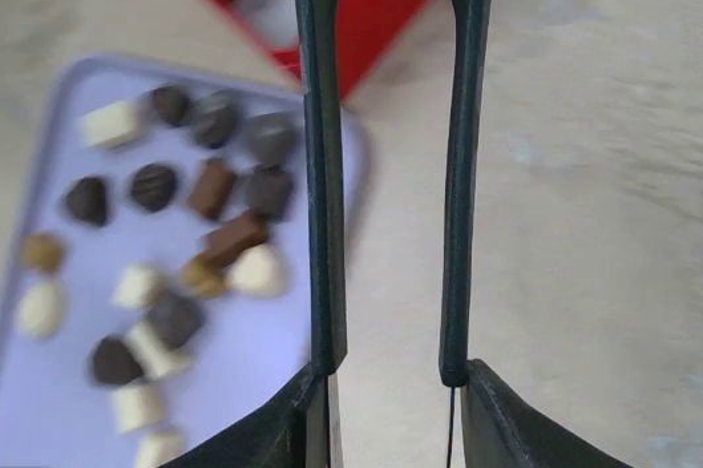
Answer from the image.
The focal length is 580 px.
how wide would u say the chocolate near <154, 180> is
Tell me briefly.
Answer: The chocolate near <154, 180>: about 2.5cm.
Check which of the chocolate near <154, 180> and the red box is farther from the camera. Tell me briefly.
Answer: Probably the chocolate.
